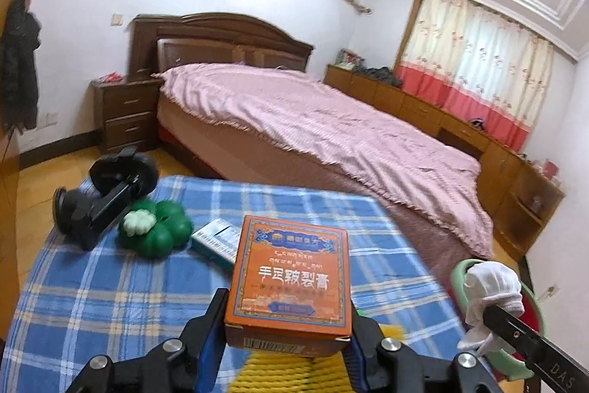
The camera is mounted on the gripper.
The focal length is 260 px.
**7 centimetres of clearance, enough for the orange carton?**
Yes

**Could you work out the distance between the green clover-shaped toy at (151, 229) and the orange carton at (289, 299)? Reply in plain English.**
Roughly 23.8 centimetres in a straight line.

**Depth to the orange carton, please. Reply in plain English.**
The camera is 9.0 centimetres from the orange carton.

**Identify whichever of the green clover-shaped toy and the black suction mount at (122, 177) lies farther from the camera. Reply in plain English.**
The farther one is the black suction mount.

